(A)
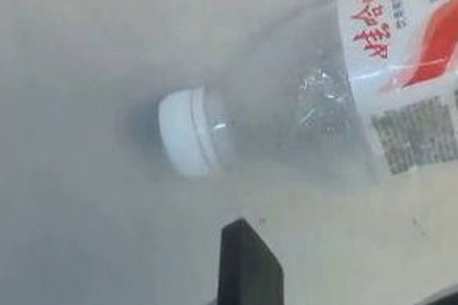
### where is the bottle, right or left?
right

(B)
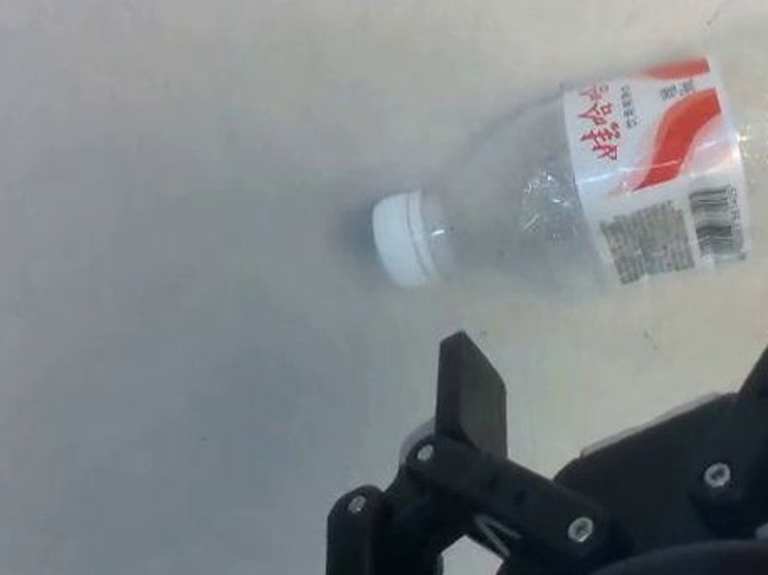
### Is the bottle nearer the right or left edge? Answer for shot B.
right

